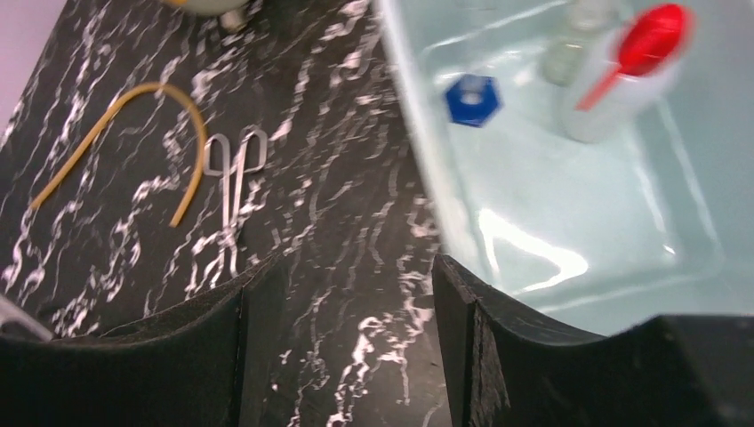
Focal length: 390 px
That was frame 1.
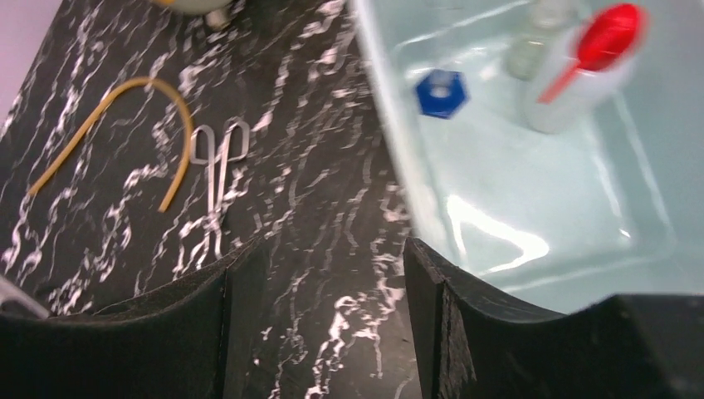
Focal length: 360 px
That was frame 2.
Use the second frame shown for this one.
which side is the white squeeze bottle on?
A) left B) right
B

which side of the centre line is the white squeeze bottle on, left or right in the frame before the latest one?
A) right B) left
A

